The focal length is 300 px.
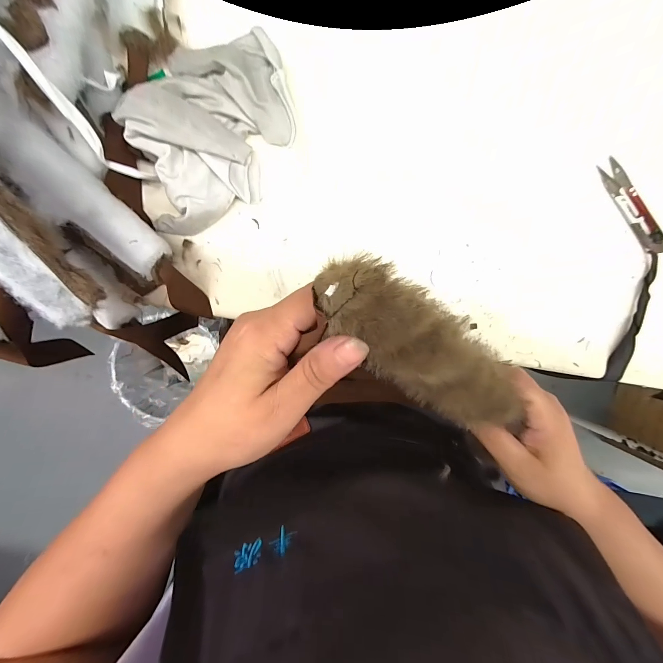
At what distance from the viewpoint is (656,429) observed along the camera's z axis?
0.925 metres

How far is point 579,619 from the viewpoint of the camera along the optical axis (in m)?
0.155

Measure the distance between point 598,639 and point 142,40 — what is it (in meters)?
0.468

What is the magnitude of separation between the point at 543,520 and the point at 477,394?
0.380ft

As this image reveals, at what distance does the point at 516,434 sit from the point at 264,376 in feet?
0.643

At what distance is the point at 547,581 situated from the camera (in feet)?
0.560

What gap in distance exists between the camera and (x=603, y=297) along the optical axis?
0.960ft

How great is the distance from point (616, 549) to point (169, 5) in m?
0.526

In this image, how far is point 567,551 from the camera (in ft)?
0.620

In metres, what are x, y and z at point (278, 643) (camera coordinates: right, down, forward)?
(-0.023, 0.138, 0.135)

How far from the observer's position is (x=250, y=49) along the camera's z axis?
0.245 metres

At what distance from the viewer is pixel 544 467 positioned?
21.2cm

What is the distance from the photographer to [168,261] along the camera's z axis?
0.233m

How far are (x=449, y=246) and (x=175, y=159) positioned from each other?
236 millimetres

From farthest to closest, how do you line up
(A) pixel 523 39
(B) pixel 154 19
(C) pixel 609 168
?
1. (A) pixel 523 39
2. (C) pixel 609 168
3. (B) pixel 154 19

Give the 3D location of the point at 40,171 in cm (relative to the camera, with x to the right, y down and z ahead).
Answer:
(-19.6, -10.8, 20.5)

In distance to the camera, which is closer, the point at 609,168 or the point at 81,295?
the point at 81,295

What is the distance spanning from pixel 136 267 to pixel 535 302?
348 millimetres

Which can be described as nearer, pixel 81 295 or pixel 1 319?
pixel 81 295

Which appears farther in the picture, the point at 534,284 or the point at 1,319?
the point at 534,284

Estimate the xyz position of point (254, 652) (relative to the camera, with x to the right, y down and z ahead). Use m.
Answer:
(-0.034, 0.142, 0.134)

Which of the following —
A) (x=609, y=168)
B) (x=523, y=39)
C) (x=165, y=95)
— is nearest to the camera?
(x=165, y=95)

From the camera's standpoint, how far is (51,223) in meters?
0.207
